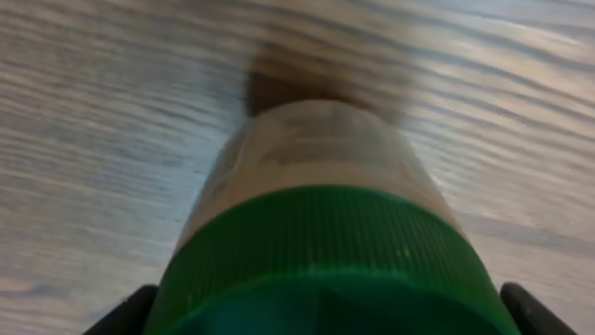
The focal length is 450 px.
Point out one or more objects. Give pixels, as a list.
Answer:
- pale label (318,159)

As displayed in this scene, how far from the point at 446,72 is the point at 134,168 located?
11.9cm

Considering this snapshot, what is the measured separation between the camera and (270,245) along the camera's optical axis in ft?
0.219

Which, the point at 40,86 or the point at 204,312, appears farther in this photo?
the point at 40,86

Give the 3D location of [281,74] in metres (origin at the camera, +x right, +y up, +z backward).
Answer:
(-0.005, 0.031, -0.149)

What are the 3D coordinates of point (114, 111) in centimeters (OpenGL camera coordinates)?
(-6.5, 2.0, -16.1)

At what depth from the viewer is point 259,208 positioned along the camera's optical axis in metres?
0.076

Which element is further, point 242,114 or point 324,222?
point 242,114

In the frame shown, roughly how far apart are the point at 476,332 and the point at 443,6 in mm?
102

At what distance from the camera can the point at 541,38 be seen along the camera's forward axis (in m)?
0.137

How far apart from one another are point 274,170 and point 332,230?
0.077 feet

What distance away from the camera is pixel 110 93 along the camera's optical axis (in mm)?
157

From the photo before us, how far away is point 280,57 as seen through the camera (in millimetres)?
146

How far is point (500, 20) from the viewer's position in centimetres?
13.5

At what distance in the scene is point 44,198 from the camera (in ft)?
0.611

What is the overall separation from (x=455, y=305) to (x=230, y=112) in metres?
0.113

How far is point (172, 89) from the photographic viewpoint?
6.09 inches

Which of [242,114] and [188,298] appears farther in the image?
[242,114]
